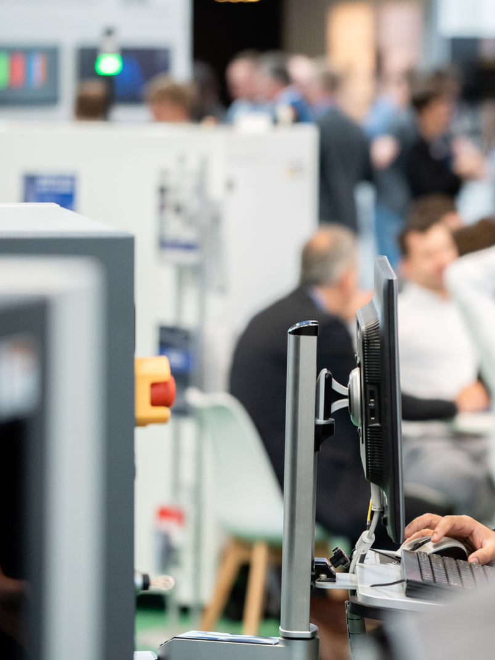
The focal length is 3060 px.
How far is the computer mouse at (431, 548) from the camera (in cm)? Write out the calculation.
Endpoints: (407, 541), (471, 552)
Real span: about 8.4 cm
Apparent span = sqrt((471 - 407)^2 + (552 - 541)^2) = 65 px
Distance from the camera = focal length * real span / apparent span = 3060 * 8.4 / 65 = 395.4 cm
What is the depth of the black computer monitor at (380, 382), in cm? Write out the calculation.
Endpoints: (381, 256), (390, 538)
Real span: about 35.0 cm
Apparent span = sqrt((390 - 381)^2 + (538 - 256)^2) = 282 px
Distance from the camera = focal length * real span / apparent span = 3060 * 35.0 / 282 = 379.8 cm
